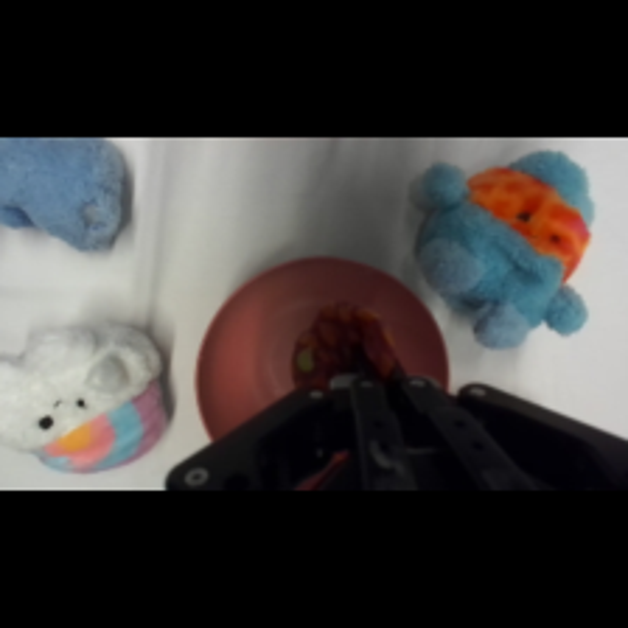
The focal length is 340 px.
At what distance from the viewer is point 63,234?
23.3 cm

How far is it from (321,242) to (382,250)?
0.053 m

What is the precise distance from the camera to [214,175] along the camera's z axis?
271 millimetres

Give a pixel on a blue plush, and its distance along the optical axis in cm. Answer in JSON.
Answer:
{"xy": [57, 189], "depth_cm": 21.7}

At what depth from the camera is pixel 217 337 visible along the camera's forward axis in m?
0.238

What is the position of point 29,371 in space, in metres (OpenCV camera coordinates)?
(-0.193, 0.036, 0.229)

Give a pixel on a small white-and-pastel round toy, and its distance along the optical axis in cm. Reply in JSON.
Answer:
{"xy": [85, 399], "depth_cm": 23.7}

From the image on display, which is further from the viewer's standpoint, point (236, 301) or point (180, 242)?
point (180, 242)

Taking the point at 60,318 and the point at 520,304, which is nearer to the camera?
the point at 520,304

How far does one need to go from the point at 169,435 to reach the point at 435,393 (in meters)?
0.261

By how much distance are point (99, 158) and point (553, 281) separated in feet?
1.027

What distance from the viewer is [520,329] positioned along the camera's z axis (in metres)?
0.232

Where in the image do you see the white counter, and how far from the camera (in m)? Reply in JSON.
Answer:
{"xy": [281, 197], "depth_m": 0.277}

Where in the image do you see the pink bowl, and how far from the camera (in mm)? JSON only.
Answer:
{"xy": [239, 351], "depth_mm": 266}

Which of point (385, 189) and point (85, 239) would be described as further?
point (385, 189)

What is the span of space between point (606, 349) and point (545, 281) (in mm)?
151

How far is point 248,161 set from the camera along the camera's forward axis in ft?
0.890

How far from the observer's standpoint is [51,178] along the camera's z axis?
216mm

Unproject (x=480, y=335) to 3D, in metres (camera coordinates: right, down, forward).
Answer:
(0.117, 0.012, 0.240)

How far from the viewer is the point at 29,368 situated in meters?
0.229

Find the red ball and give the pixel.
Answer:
(337, 340)

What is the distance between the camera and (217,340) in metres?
0.239
